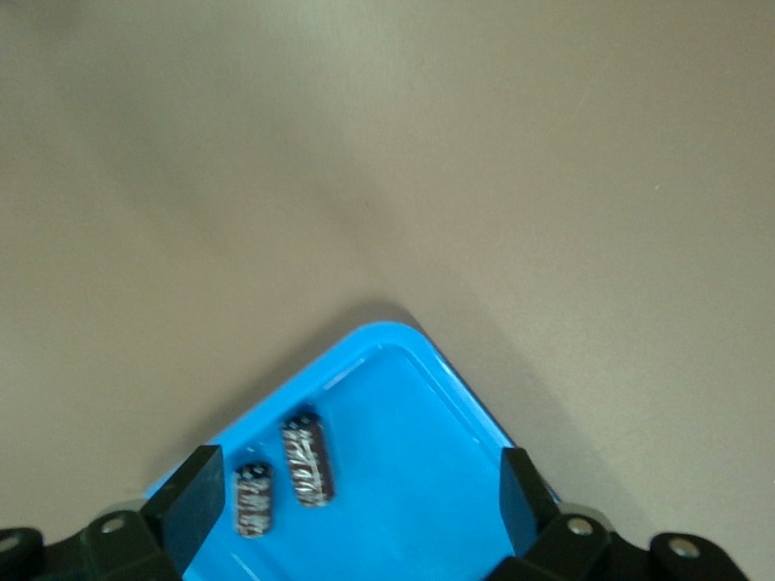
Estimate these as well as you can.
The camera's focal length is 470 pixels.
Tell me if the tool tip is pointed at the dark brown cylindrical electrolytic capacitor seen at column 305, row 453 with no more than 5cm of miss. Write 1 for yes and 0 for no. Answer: 0
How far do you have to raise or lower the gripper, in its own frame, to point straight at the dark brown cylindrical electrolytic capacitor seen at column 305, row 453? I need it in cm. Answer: 6.4 down
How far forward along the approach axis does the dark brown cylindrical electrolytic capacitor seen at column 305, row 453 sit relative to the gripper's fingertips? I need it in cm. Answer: 16.2
